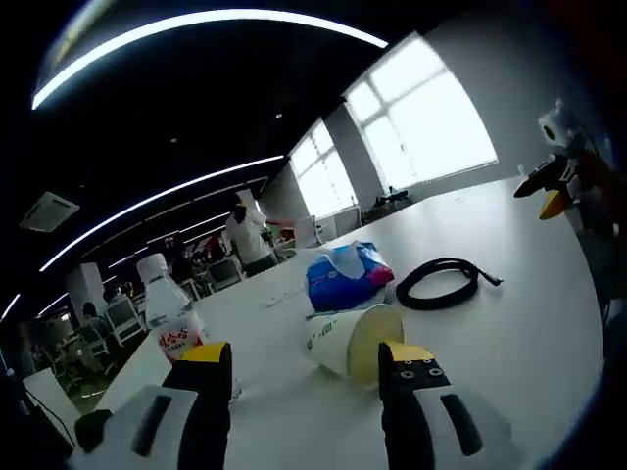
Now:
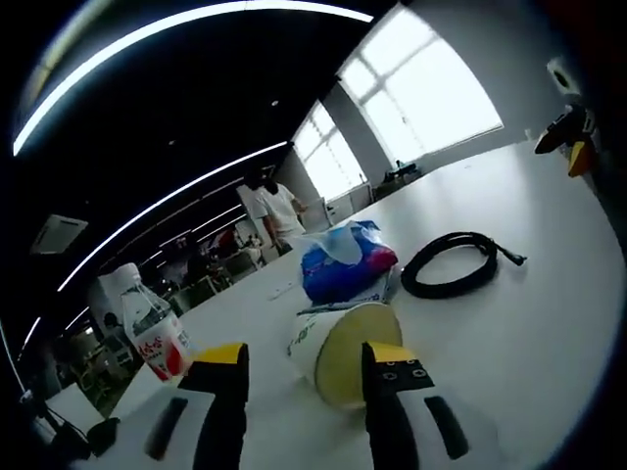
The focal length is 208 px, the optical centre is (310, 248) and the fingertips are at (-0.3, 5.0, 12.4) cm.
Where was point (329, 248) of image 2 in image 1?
[335, 262]
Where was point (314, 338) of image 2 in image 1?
[340, 331]
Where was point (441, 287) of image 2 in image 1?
[431, 301]
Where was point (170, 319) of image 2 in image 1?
[196, 312]
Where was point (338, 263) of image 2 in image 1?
[342, 277]
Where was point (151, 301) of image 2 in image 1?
[177, 292]
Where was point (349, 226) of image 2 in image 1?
[354, 245]
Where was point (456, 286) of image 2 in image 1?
[443, 300]
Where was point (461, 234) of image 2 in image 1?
[449, 260]
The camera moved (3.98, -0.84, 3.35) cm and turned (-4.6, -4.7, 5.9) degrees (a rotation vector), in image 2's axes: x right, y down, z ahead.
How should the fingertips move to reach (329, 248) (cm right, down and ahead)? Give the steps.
Match in image 1: (335, 262)
Lens distortion: small
With the camera's turn undone = (335, 262) rotated by (4.6, 4.7, -5.9) degrees = (353, 242)
Parallax in x = 353 − 329 = 24 px
Pixels from centre = 353 − 310 = 43 px
Depth = (focal length × move right − pixels from centre × move ahead) / parallax = (208 × 3.98 − 43 × 3.35) / 24 = (827.84 − 144.05) / 24 = 683.79 / 24 = 28.5 cm
Right of the camera = (x − centre x) × depth / focal length = (329 − 310) × 28.5 / 208 = 2.6 cm
Down from the camera = (y − centre y) × depth / focal length = (248 − 248) × 28.5 / 208 = 0.0 cm
From the fingertips = (right, down, depth) − fingertips = (2.6, 0.0, 28.5) − (-0.3, 5.0, 12.4) = (2.9, -5.0, 16.1) cm
If I closed now, would that point be between the fingertips? no
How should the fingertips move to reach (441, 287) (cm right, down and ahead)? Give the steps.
Match in image 1: (431, 301)
Lens distortion: too large to triangulate
Estimated depth ≈ 17.5 cm
Right of the camera ≈ 13.1 cm
Down from the camera ≈ 3.9 cm
From the fingertips = (right, down, depth) − fingertips = (13.1, 3.9, 17.5) − (-0.3, 5.0, 12.4) = (13.4, -1.1, 5.1) cm
If I closed now, would that point be between the fingertips? no
